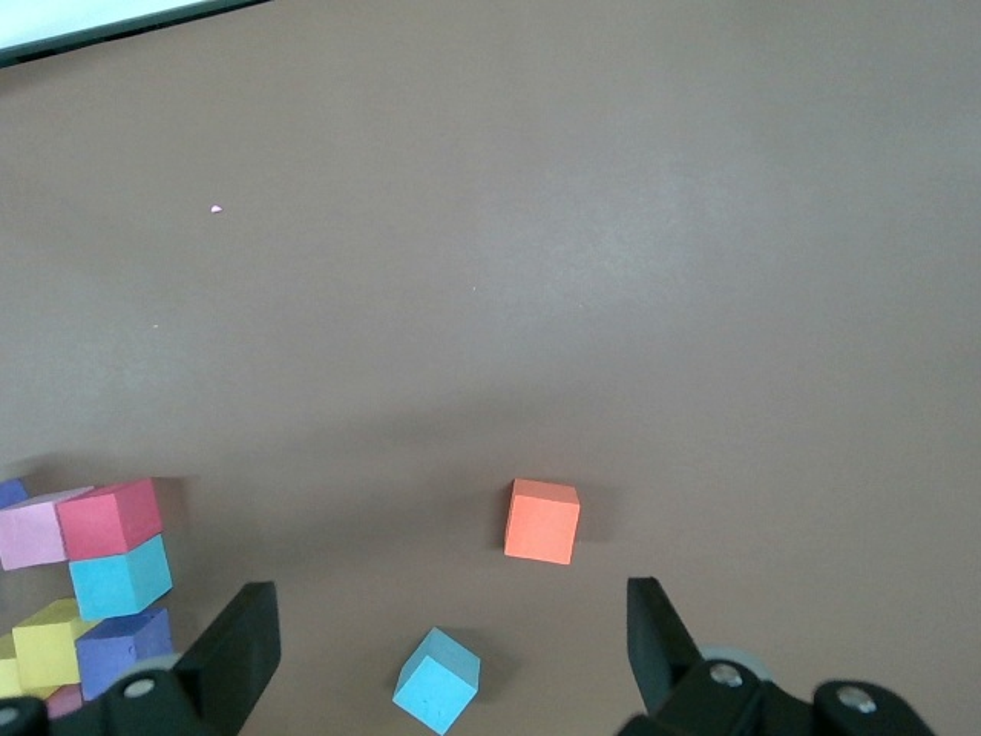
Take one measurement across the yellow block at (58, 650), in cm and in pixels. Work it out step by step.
Real size ≈ 8.3 cm
Opposite edges: (50, 604), (64, 684)
Size in the image = √((64 - 50)² + (684 - 604)²) = 81 px
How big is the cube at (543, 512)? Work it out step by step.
Real size ≈ 7.3 cm
Opposite edges: (537, 558), (548, 483)
Size in the image = √((548 - 537)² + (558 - 483)²) = 76 px
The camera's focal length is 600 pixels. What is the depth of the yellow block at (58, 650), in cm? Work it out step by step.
Depth = focal length · real size / size in the image = 600 · 8.3 / 81 = 61.5 cm
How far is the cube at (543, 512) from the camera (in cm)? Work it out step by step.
Depth = focal length · real size / size in the image = 600 · 7.3 / 76 = 57.6 cm
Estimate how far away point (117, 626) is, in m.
0.594
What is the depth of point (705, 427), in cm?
59.4
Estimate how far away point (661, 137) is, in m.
0.571
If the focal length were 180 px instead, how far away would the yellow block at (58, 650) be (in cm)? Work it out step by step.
Depth = focal length · real size / size in the image = 180 · 8.3 / 81 = 18.4 cm
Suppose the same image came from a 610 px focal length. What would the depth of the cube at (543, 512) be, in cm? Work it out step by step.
Depth = focal length · real size / size in the image = 610 · 7.3 / 76 = 58.6 cm
